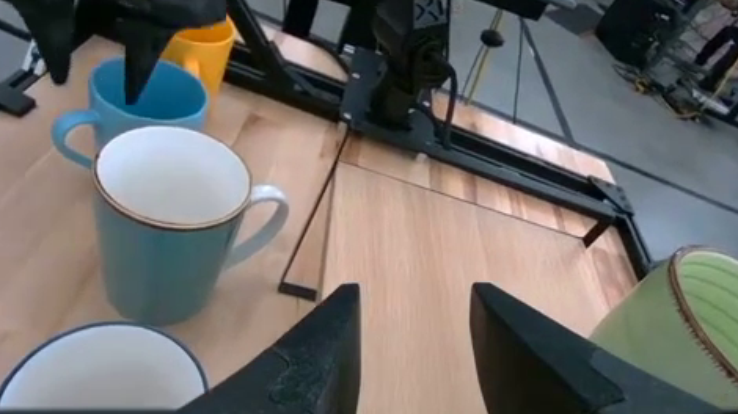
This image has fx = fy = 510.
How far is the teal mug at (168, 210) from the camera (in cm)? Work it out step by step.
Real size ≈ 11.6 cm
Endpoints: (104, 274), (231, 150)
Size in the image = √((231 − 104)² + (274 − 150)²) = 177 px
Depth = focal length × real size ÷ size in the image = 510 × 11.6 ÷ 177 = 33.4 cm
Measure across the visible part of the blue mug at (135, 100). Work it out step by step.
Real size ≈ 11.8 cm
Endpoints: (52, 129), (197, 79)
Size in the image = √((197 − 52)² + (129 − 79)²) = 153 px
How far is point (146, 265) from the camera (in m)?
0.314
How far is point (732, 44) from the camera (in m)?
4.089
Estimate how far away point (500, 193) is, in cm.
66.8
